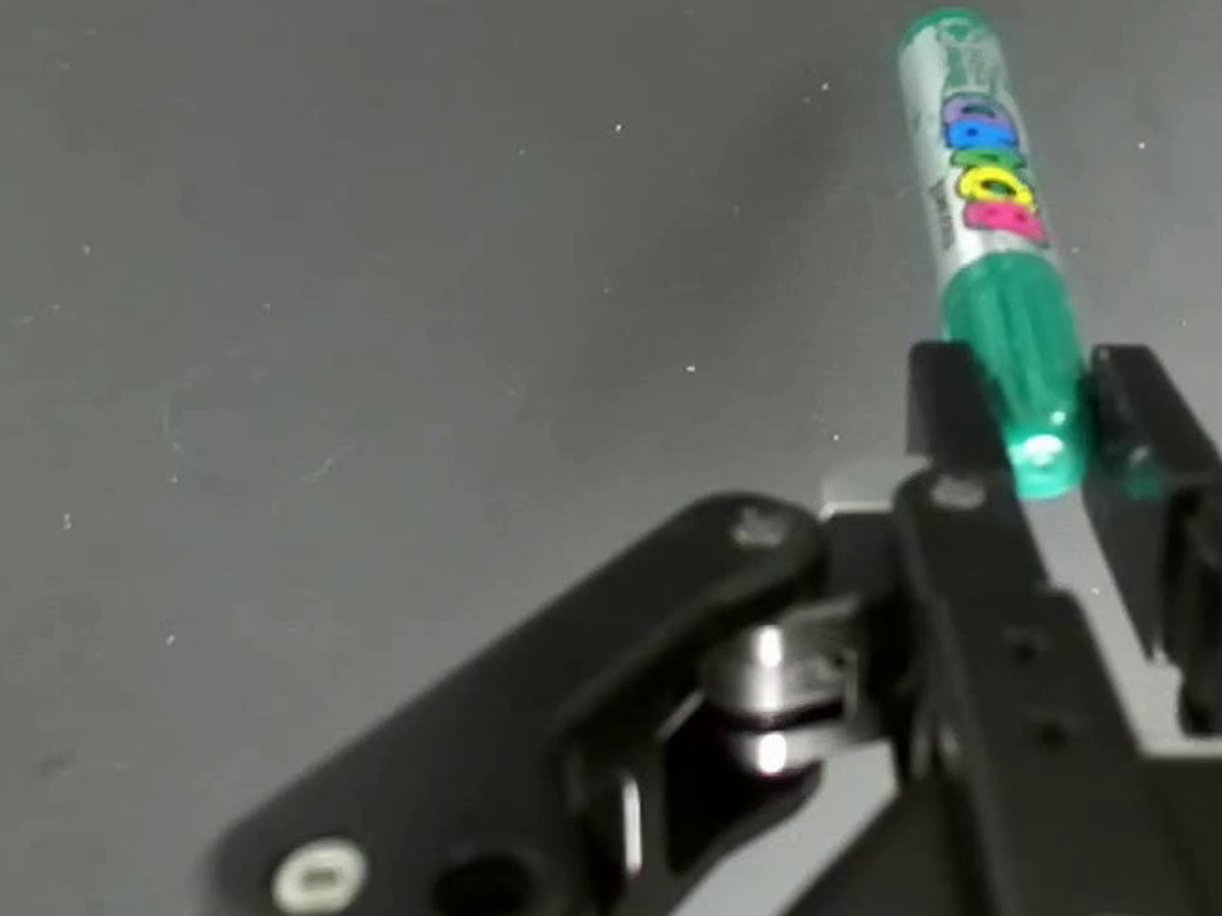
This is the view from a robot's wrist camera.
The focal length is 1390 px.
Would a 0.03 m slot accommodate the marker widthwise?
Yes.
Estimate how far the marker seen at (988, 163) lies from the table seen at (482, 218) in the physical scene.
Best guess: 0.200 m.
